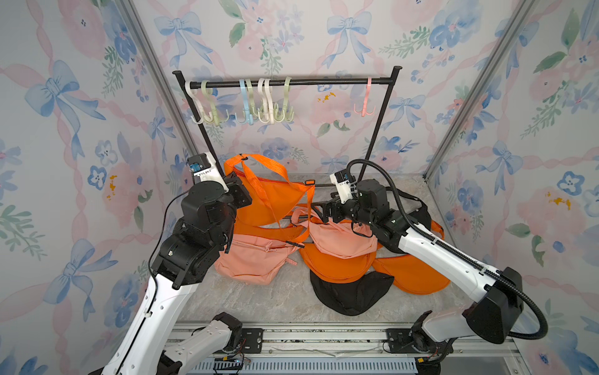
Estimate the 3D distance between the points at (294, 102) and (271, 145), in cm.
24.4
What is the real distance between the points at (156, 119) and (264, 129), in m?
0.420
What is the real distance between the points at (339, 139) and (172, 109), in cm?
72.7
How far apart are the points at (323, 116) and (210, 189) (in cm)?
75.8
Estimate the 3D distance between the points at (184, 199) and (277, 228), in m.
0.673
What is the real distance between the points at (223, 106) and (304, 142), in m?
0.387
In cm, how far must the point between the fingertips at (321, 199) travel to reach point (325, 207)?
10.7
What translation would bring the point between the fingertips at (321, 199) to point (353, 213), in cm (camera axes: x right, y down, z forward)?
7.9, 3.9, -11.6
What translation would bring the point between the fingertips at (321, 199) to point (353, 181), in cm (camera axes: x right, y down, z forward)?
7.8, -5.1, -11.8
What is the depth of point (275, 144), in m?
1.134
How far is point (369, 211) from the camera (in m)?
0.613
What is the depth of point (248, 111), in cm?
73.0
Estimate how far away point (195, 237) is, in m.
0.420
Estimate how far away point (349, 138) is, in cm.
110.7
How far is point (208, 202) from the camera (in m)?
0.375
